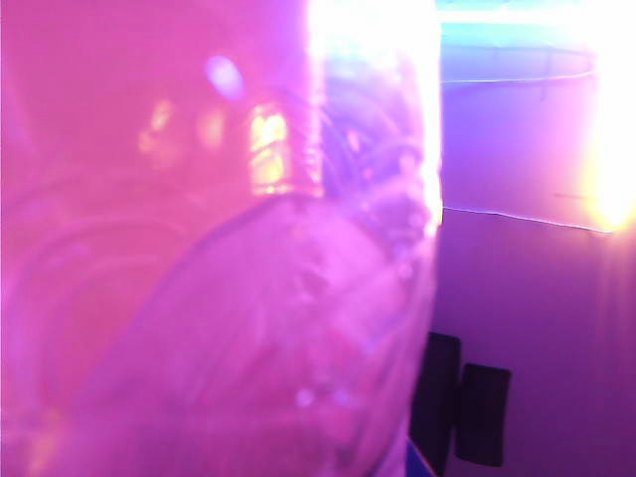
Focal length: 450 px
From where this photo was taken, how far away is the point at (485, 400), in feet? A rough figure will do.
Judging by eye, the point at (485, 400) is 5 feet from the camera.
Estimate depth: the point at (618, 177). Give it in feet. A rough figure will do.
The distance from the camera to the point at (618, 177) is 5 feet.
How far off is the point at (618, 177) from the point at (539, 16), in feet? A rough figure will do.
The direct distance between the point at (539, 16) and the point at (618, 177) works out to 2 feet.
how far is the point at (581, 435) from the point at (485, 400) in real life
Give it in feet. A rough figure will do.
The 3D distance between the point at (485, 400) and the point at (581, 435) comes to 1 foot.
